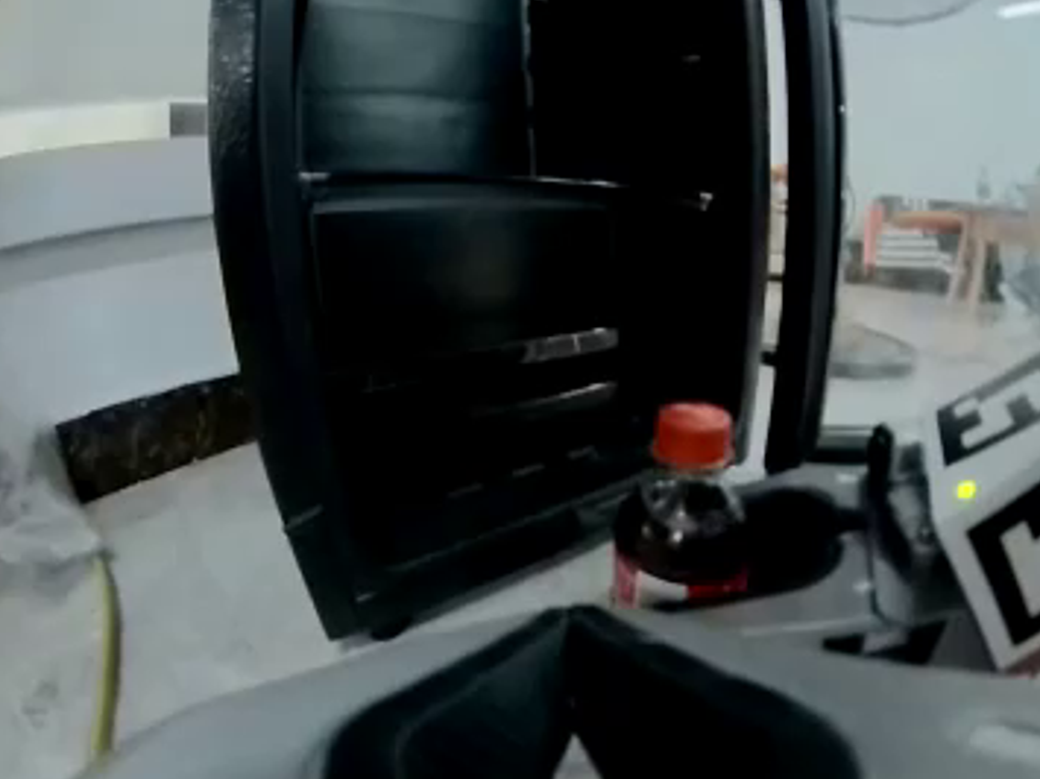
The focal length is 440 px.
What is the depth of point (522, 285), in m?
0.415
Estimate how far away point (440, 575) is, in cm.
24.3
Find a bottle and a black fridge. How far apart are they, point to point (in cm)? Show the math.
Bottle: at (684, 546), depth ≈ 15.9 cm
Black fridge: at (499, 142), depth ≈ 50.0 cm
Difference in the image plane ≈ 38.5 cm
Depth difference = 50.0 - 15.9 = 34.1 cm
Distance = √(difference in the image plane² + depth difference²) = √(38.5² + 34.1²) = 51.4 cm
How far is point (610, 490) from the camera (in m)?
0.310
